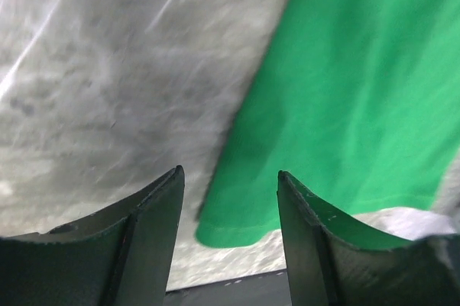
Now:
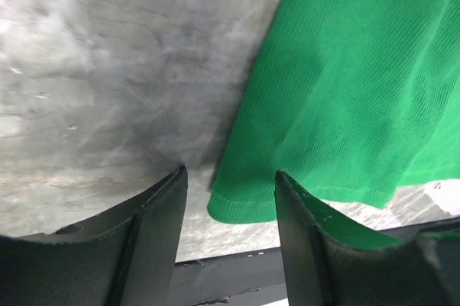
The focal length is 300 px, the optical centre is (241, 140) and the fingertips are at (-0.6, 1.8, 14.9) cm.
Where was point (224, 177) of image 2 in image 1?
[210, 207]
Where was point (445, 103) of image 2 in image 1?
[380, 143]
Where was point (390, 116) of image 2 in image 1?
[341, 155]
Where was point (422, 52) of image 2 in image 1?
[360, 107]
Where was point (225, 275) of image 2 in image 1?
[204, 305]
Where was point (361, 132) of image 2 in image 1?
[320, 168]
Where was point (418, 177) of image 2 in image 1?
[369, 206]
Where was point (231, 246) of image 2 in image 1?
[211, 275]
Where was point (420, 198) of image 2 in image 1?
[376, 224]
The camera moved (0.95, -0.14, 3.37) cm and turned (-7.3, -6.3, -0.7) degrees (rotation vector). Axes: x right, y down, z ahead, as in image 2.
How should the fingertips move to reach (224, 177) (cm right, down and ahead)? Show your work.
In image 1: (210, 207)
Lens distortion: small
Corrected for the turn = (210, 207) rotated by (7.3, 6.3, 0.7) degrees = (243, 167)
Parallax in x = 243 - 224 = 19 px
Pixels from centre = 243 - 241 = 2 px
Depth = (focal length · move right - pixels from centre · move ahead) / parallax = (300 · 0.95 - 2 · 3.37) / 19 = (285 - 6.74) / 19 = 278.26 / 19 = 14.6 cm
Right of the camera = (x - centre x) · depth / focal length = (224 - 241) · 14.6 / 300 = -0.8 cm
Down from the camera = (y - centre y) · depth / focal length = (177 - 140) · 14.6 / 300 = 1.8 cm
From the fingertips = (right, down, depth) - fingertips = (-0.8, 1.8, 14.6) - (-0.6, 1.8, 14.9) = (-0.2, 0.0, -0.3) cm
Is that point where the fingertips would close? yes
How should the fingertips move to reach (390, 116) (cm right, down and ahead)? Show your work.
In image 1: (341, 155)
Lens distortion: small, but there's too little parallax to triangulate reliably
Depth ≈ 16.3 cm
Right of the camera = (x - centre x) · depth / focal length = (390 - 241) · 16.3 / 300 = 8.1 cm
Down from the camera = (y - centre y) · depth / focal length = (116 - 140) · 16.3 / 300 = -1.3 cm
From the fingertips = (right, down, depth) - fingertips = (8.1, -1.3, 16.3) - (-0.6, 1.8, 14.9) = (8.7, -3.1, 1.4) cm
Is that point where the fingertips would close? no
